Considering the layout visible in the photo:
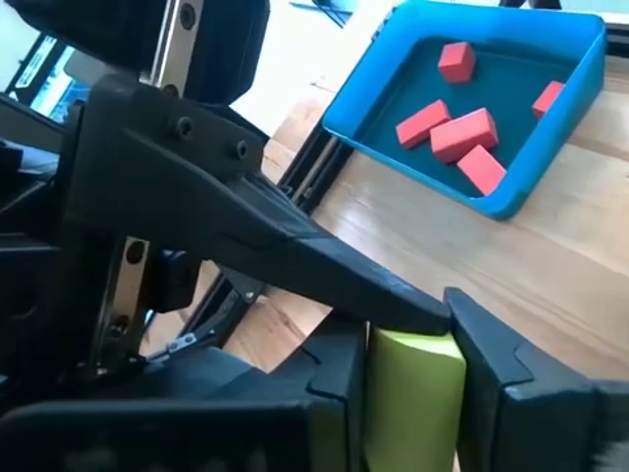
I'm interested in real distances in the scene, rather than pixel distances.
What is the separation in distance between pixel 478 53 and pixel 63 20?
483 millimetres

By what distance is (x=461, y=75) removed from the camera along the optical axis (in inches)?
18.45

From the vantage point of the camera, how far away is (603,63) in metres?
0.349

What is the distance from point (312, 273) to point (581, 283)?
12.61 inches

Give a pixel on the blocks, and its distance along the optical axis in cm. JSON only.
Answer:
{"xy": [454, 131], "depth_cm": 42.2}

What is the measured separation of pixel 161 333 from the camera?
0.688 meters

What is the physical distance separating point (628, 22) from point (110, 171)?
18.50 inches

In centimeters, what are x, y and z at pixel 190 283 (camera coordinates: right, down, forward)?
(-4.2, 1.6, 15.0)

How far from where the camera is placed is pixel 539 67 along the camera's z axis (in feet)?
1.371

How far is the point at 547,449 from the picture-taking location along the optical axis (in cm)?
4.5

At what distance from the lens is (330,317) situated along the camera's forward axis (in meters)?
0.089

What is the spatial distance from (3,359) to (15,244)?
0.084 feet

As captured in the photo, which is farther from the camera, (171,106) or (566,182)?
(566,182)

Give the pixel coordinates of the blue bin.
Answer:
[480, 105]

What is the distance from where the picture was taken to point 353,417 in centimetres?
6.5

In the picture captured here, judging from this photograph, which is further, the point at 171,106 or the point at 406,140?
the point at 406,140

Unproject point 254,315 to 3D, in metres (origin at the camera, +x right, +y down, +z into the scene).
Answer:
(-0.076, 0.104, 0.566)

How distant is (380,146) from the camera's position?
20.79 inches

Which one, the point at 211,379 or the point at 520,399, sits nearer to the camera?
the point at 520,399
